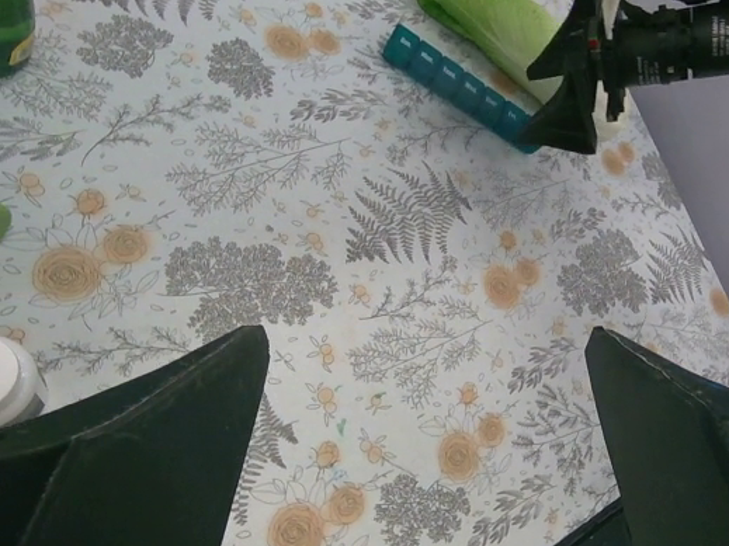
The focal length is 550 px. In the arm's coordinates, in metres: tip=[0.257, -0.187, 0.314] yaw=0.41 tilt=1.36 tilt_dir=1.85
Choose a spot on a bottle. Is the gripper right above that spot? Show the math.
Bottle: pixel (20, 392)
Where the gripper would land: (214, 455)
Gap right in the picture ≈ -0.111 m
Gap up in the picture ≈ 0.015 m
Picture right, in the arm's axes = (cos(yaw), sin(yaw)) = (cos(0.41), sin(0.41)) = (0.917, 0.399)
Picture up, in the arm's axes = (-sin(yaw), cos(yaw)) = (-0.399, 0.917)
Move = gap right · picture right + gap up · picture up = -0.111 · (0.917, 0.399) + 0.015 · (-0.399, 0.917) = (-0.108, -0.031) m
Target = tip + move = (0.257, -0.187) + (-0.108, -0.031) = (0.149, -0.218) m
Length of the move = √((-0.108)² + (-0.031)²) = 0.112 m
Lined up (within 0.02 m)? 0.112 ≥ 0.02, so no
